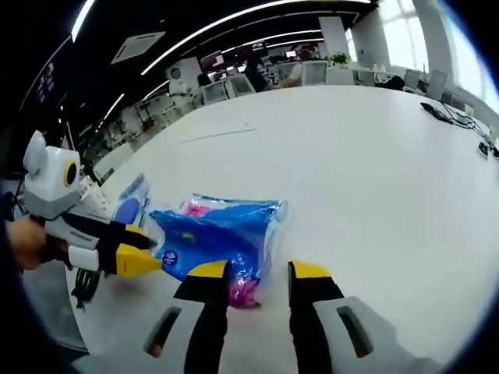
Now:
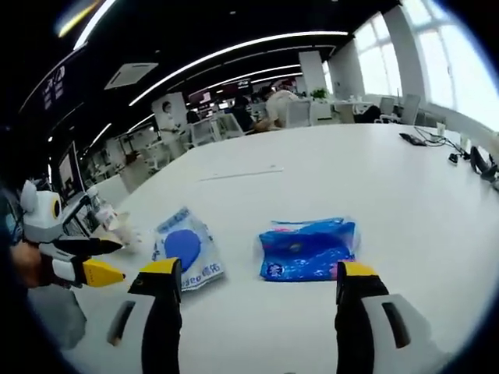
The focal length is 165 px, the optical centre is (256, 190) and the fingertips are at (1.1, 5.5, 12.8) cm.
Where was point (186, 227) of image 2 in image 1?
[136, 195]
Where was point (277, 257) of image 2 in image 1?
[174, 244]
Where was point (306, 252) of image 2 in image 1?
[201, 245]
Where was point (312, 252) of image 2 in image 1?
[207, 245]
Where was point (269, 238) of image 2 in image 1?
[159, 219]
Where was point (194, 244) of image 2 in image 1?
[131, 213]
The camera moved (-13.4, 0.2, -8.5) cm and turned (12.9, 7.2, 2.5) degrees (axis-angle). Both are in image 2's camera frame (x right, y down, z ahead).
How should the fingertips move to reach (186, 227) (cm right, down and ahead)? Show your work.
Match in image 1: (136, 195)
Lens distortion: too large to triangulate
Estimated depth ≈ 32.2 cm
Right of the camera ≈ -14.9 cm
Down from the camera ≈ 7.9 cm
From the fingertips = (right, down, depth) - fingertips = (-14.9, 7.9, 32.2) - (1.1, 5.5, 12.8) = (-16.0, 2.4, 19.4) cm
Would closing now pinch that exact spot? no
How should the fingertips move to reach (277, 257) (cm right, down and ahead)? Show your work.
Match in image 1: (174, 244)
Lens distortion: too large to triangulate
Estimated depth ≈ 21.4 cm
Right of the camera ≈ 2.9 cm
Down from the camera ≈ 9.4 cm
From the fingertips = (right, down, depth) - fingertips = (2.9, 9.4, 21.4) - (1.1, 5.5, 12.8) = (1.8, 3.9, 8.6) cm
Would closing now pinch that exact spot? no
